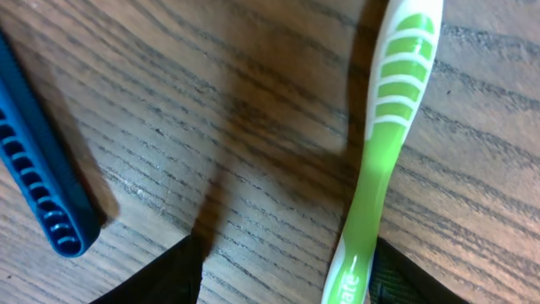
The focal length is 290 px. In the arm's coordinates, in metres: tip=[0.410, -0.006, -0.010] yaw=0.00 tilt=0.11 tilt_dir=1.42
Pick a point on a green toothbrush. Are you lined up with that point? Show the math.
Green toothbrush: pixel (391, 136)
Spot straight below the gripper: (282, 247)
Error right in the picture: about 0.028 m
Error up in the picture: about 0.041 m
Picture right, in the arm's axes = (cos(yaw), sin(yaw)) = (cos(0.00), sin(0.00)) = (1.000, 0.000)
Picture up, in the arm's axes = (-sin(yaw), cos(yaw)) = (0.000, 1.000)
Move = error right * picture right + error up * picture up = 0.028 * (1.000, 0.000) + 0.041 * (0.000, 1.000) = (0.028, 0.041) m
New position = tip + move = (0.410, -0.006) + (0.028, 0.041) = (0.438, 0.035) m
Length of the move = sqrt(0.028^2 + 0.041^2) = 0.050 m
Lined up (within 0.02 m)? 0.050 >= 0.02, so no
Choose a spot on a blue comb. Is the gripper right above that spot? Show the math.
Blue comb: pixel (40, 180)
Spot straight below the gripper: (282, 247)
Error right in the picture: about -0.067 m
Error up in the picture: about 0.027 m
Picture right, in the arm's axes = (cos(yaw), sin(yaw)) = (cos(0.00), sin(0.00)) = (1.000, 0.000)
Picture up, in the arm's axes = (-sin(yaw), cos(yaw)) = (0.000, 1.000)
Move = error right * picture right + error up * picture up = -0.067 * (1.000, 0.000) + 0.027 * (0.000, 1.000) = (-0.067, 0.027) m
New position = tip + move = (0.410, -0.006) + (-0.067, 0.027) = (0.343, 0.021) m
Length of the move = sqrt((-0.067)^2 + 0.027^2) = 0.072 m
Lined up (within 0.02 m)? 0.072 >= 0.02, so no
